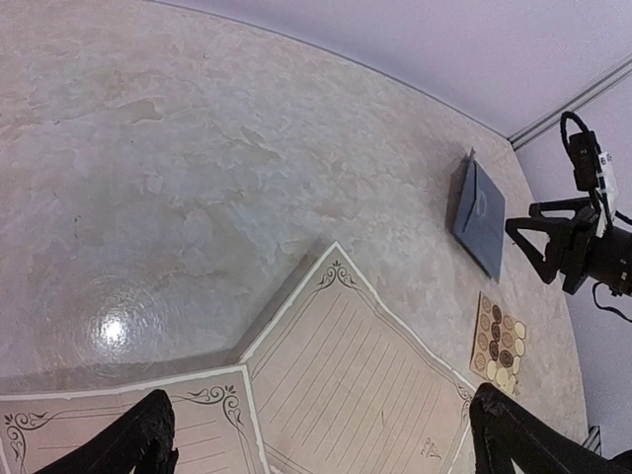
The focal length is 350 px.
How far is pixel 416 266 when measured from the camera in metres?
0.38

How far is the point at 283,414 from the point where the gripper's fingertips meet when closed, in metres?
0.17

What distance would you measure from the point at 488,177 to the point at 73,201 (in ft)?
2.02

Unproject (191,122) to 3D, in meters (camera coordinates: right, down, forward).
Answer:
(-0.117, -0.107, 0.299)

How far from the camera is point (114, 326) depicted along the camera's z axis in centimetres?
20.4

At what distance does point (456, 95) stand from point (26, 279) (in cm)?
73.0

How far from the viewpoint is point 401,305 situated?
1.131ft

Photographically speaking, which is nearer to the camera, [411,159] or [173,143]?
[173,143]

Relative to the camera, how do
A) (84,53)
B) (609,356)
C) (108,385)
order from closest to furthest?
(108,385) < (84,53) < (609,356)

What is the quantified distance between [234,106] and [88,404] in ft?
0.98

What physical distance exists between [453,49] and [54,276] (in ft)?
2.09

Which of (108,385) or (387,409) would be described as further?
(387,409)

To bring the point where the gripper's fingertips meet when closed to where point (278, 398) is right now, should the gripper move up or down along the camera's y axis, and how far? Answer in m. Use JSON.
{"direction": "down", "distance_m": 0.071}

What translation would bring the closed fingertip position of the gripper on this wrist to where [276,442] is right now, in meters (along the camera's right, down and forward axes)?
(-0.032, 0.102, 0.133)

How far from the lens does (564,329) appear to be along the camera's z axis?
550mm

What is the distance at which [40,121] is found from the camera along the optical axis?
8.65 inches

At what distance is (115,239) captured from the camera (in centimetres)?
22.6

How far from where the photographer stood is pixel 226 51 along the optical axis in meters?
0.36

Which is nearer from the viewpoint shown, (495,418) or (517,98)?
(495,418)

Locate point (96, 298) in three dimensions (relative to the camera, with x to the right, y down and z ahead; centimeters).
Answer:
(-15.1, 4.2, 20.4)

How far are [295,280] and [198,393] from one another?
0.12m

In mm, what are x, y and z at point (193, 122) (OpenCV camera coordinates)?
(-116, -107, 300)

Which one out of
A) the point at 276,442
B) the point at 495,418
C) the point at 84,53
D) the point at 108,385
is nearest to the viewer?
the point at 495,418

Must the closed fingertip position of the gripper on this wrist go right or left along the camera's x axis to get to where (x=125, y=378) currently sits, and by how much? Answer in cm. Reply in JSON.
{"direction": "left", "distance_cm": 12.8}

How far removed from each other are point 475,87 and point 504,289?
40.7 centimetres

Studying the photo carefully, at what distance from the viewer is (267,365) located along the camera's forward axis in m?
0.25

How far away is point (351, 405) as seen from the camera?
0.890ft
